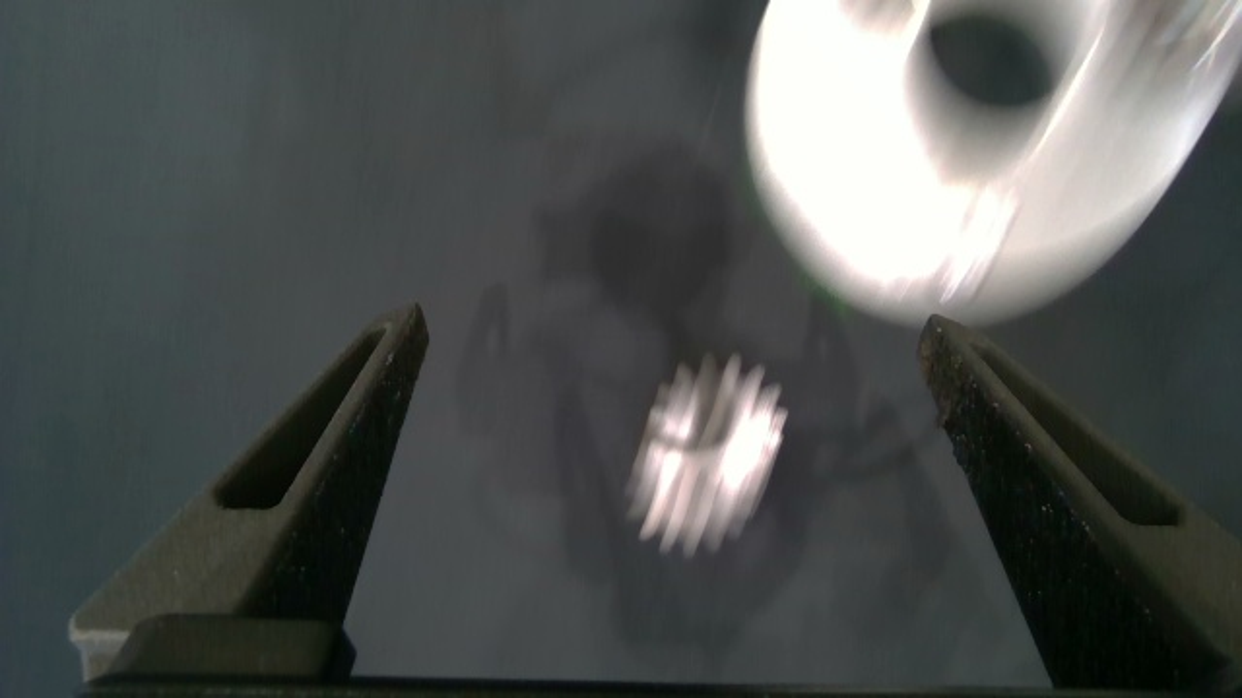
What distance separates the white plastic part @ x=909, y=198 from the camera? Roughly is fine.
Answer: About 19 centimetres
